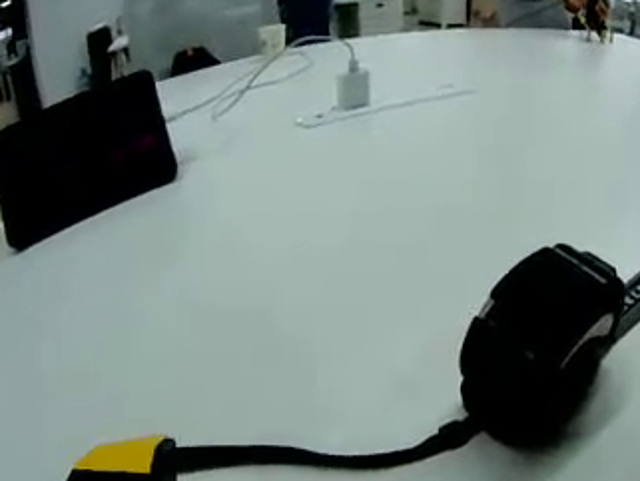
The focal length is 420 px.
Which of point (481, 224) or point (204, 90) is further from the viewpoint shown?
point (204, 90)

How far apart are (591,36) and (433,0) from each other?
462.6cm

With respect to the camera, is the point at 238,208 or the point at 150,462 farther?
the point at 238,208

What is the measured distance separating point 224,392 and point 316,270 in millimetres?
118

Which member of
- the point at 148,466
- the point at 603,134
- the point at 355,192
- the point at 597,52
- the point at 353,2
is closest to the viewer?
the point at 148,466

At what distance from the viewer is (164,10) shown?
40.45 inches

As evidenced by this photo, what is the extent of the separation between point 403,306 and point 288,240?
0.122 metres

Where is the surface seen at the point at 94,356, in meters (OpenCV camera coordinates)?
(-0.172, 0.081, 0.274)

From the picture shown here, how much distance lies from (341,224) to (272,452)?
211 mm

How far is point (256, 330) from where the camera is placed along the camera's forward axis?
0.276 metres

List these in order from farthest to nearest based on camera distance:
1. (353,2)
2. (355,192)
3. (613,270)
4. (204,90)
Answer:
1. (353,2)
2. (204,90)
3. (355,192)
4. (613,270)

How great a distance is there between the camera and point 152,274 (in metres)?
0.341

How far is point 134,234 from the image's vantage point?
0.399 metres

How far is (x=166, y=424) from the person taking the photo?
223 millimetres

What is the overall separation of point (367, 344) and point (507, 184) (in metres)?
0.236

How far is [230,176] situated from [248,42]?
83.5 cm

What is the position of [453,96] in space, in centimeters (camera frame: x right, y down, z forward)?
(20.5, -23.4, 62.8)

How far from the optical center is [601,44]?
1154 mm

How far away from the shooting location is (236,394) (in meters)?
0.235

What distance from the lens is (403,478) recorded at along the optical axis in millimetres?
177

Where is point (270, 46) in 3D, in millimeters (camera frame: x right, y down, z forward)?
(-144, -465, 959)

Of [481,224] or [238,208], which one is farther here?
[238,208]

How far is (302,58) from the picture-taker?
38.60 inches
